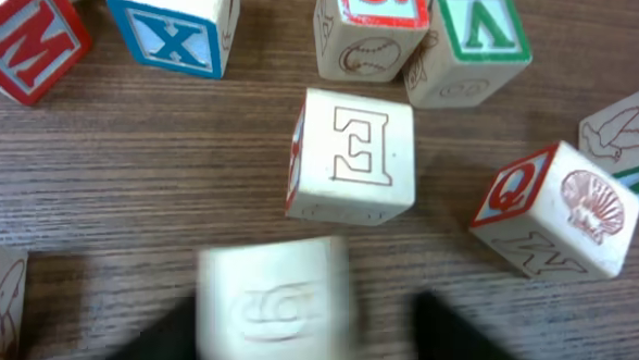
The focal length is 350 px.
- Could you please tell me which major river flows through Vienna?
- The Danube.
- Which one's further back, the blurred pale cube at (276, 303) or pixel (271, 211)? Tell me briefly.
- I'd go with pixel (271, 211).
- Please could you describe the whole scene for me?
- Several pale wooden toy blocks with letters and pictures on their faces are scattered over a brown wood-grain surface. Some have red, blue or green coloured faces. At the bottom, a blurred pale block sits close to the camera, with dark blurry shapes on either side.
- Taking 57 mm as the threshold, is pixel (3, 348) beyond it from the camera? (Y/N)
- Y.
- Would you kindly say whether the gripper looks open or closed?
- It looks open.
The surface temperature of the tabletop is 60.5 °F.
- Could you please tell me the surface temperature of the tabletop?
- The surface temperature of the tabletop is 60.5 °F.
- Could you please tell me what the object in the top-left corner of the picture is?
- It is a toy alphabet block with a red face showing the letter M.
